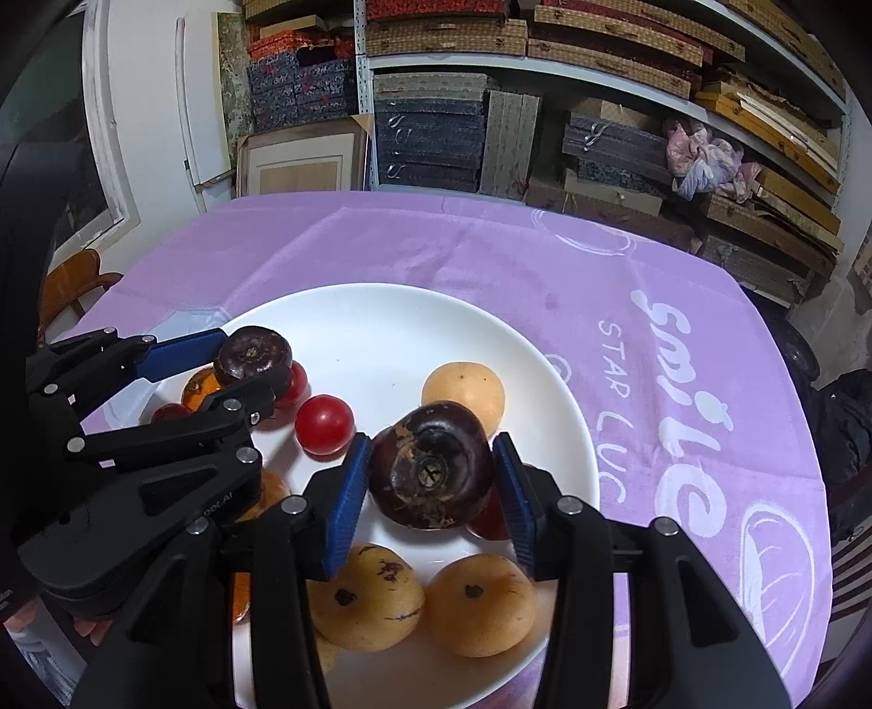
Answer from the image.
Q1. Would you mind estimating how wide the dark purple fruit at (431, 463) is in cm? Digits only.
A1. 4.1

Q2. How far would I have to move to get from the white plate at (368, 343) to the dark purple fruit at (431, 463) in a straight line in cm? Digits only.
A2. 13.4

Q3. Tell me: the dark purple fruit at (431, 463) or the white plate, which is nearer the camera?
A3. dark purple fruit

